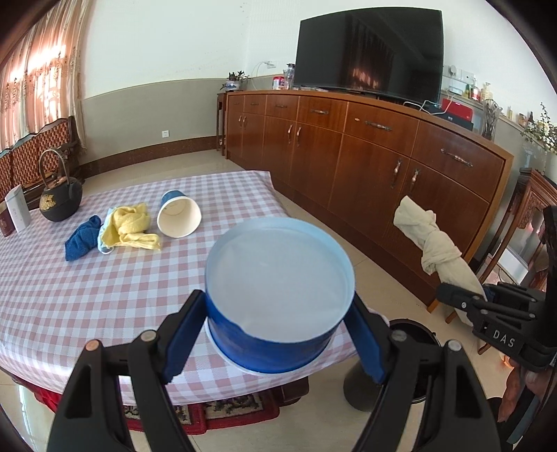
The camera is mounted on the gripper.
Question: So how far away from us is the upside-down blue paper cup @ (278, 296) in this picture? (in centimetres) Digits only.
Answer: 9

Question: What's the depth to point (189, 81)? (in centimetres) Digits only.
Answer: 189

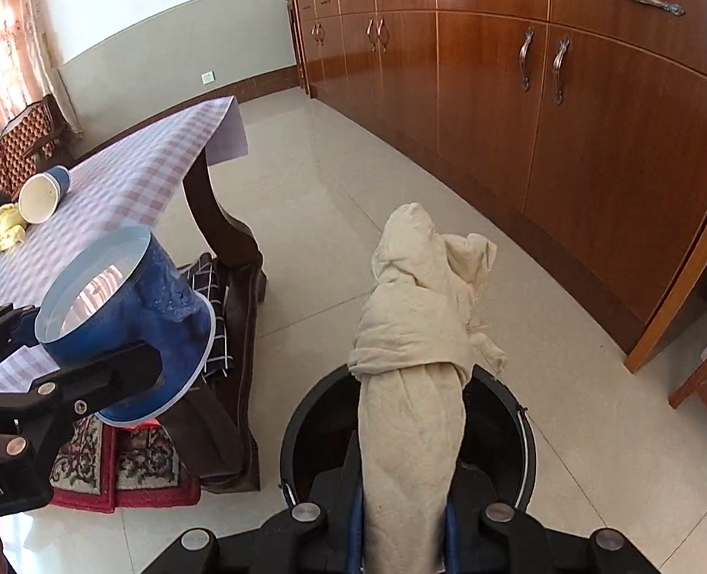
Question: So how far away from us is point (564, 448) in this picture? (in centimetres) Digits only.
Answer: 49

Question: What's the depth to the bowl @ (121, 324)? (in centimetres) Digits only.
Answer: 11

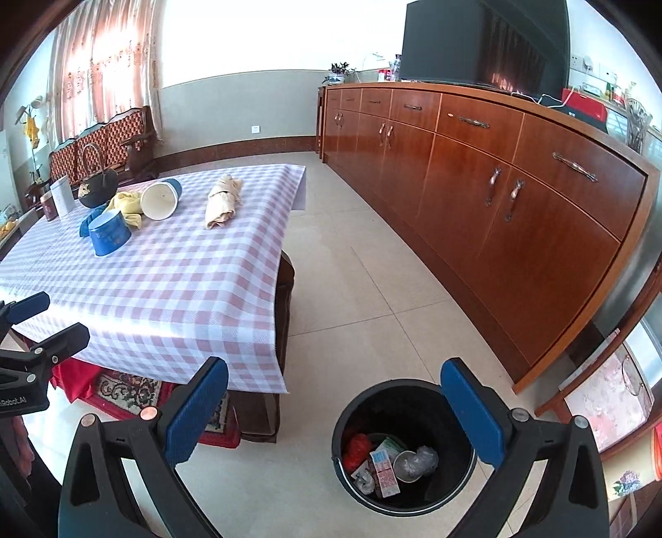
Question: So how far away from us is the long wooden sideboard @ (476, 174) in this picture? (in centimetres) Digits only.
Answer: 68

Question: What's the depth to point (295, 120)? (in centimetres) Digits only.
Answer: 230

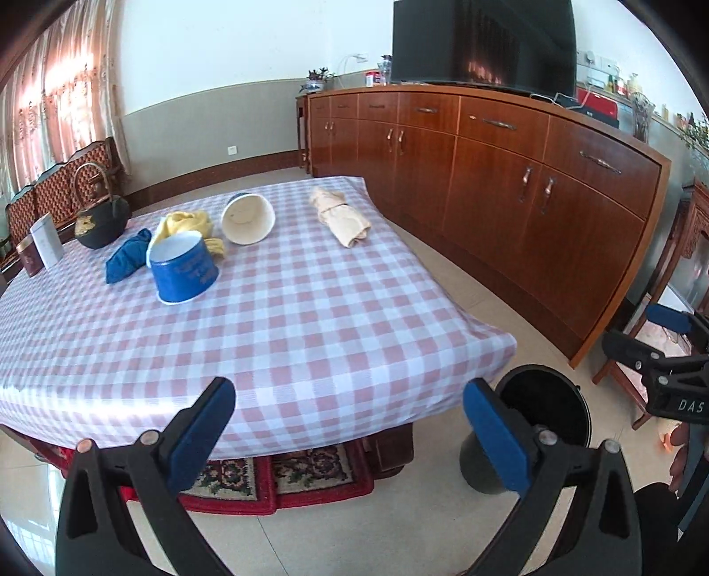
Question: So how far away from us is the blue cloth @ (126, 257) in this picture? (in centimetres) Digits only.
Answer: 29

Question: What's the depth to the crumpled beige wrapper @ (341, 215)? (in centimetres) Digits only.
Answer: 34

